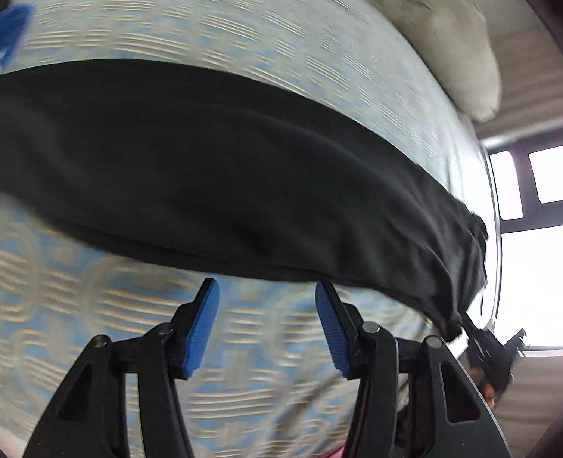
Would you say the black pants @ (239, 178) sits under 8 cm away from the camera?
1. No
2. Yes
=> 1. No
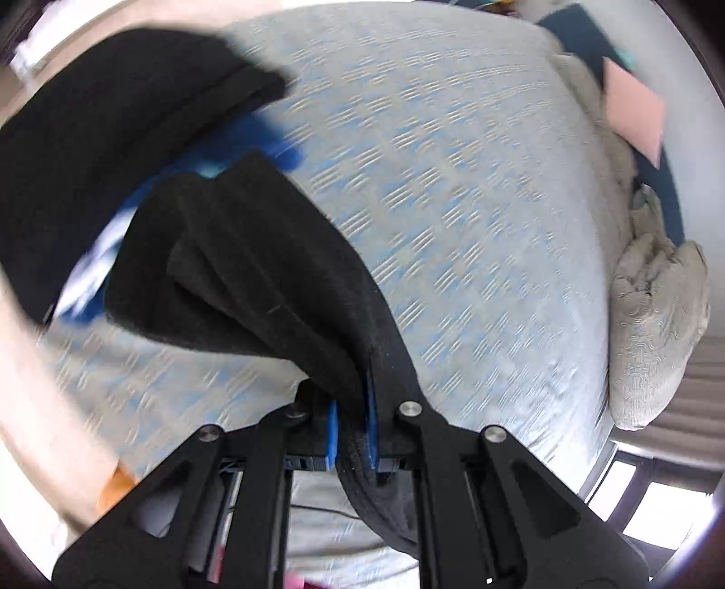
Would you say the spot at (201, 362) sits under 40 cm away from the camera?
1. Yes
2. No
=> 1. Yes
